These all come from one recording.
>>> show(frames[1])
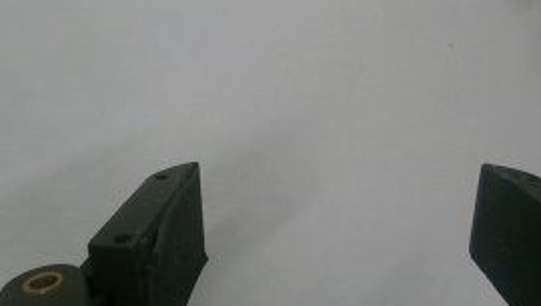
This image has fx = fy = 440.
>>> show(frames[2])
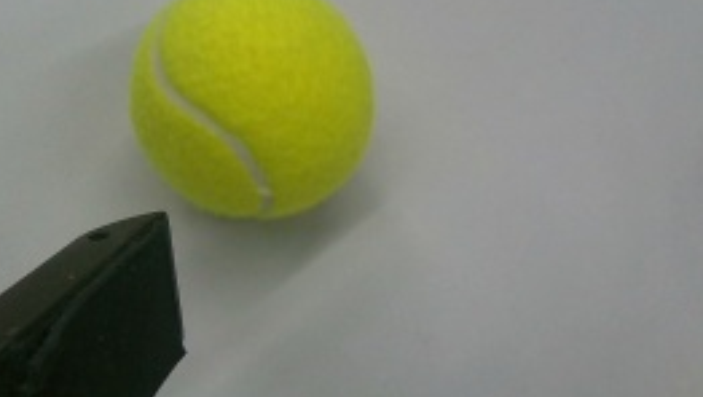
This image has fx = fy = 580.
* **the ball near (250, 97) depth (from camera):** 13.8 cm
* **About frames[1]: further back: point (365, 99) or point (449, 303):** Point (365, 99)
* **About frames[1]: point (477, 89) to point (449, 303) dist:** 11.7 cm
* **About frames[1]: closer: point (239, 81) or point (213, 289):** Point (213, 289)
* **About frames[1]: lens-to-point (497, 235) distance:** 9.0 cm
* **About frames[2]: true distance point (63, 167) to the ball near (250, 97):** 8.3 cm
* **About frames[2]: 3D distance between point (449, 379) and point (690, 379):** 9.3 cm
